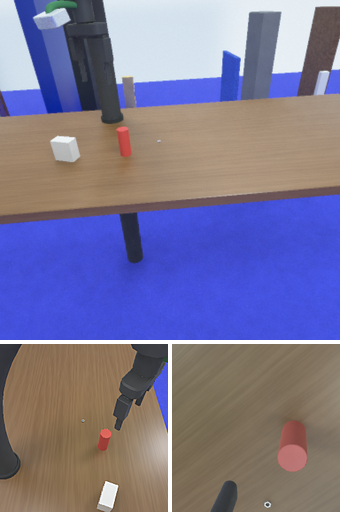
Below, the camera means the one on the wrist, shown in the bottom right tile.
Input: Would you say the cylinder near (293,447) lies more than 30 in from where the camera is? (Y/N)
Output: N
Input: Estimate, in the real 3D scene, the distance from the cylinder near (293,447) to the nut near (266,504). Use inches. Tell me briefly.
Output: Roughly 6.5 in in a straight line.
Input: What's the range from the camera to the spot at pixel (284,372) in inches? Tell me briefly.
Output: It's roughly 13.9 in from the lens.
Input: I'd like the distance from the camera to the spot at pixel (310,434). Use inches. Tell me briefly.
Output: 14.9 in.
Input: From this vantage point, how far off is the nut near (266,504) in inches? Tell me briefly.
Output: That's 16.8 in.
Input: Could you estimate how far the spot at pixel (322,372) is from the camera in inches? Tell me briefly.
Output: That's 13.6 in.
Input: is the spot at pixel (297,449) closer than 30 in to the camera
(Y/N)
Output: Y
